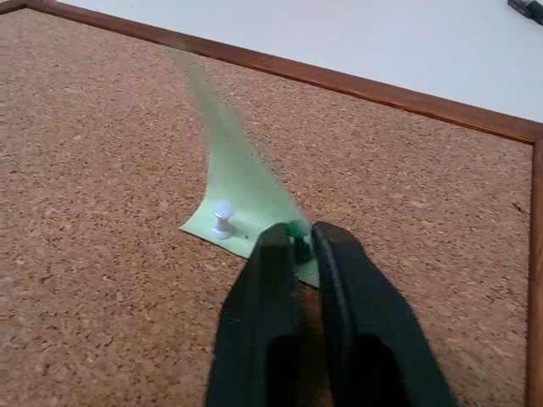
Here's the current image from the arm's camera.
The distance between the lens and the spot at (315, 347) is 0.09 metres.
The spot at (188, 288) has a depth from the camera of 0.10 metres.
Between the spot at (97, 309) and the spot at (411, 108), the lens is nearest to the spot at (97, 309).
